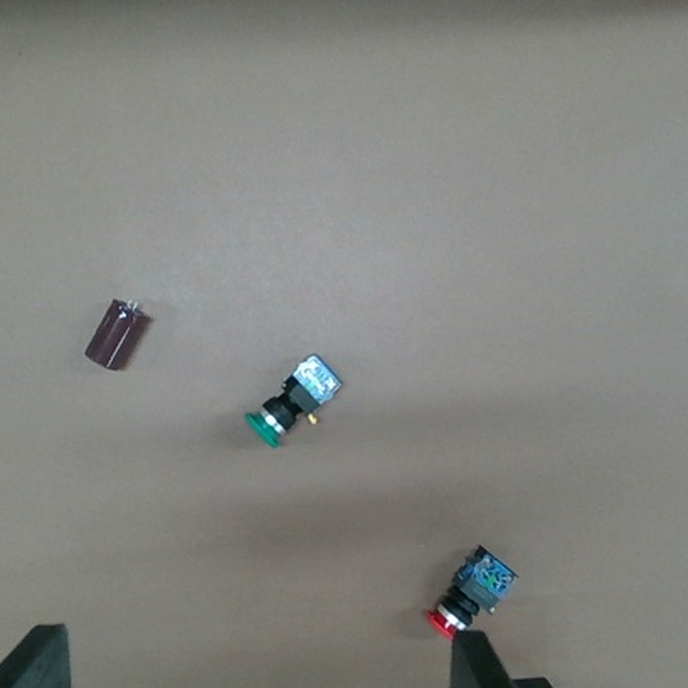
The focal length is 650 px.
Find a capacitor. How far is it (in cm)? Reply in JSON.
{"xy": [118, 330], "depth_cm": 51.4}
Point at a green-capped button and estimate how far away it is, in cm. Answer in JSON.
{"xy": [291, 402], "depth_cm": 52.0}
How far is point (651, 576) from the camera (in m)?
0.566
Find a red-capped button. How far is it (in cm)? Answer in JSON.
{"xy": [475, 592], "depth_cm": 53.6}
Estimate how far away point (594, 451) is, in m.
0.553
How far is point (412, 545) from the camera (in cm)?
56.0
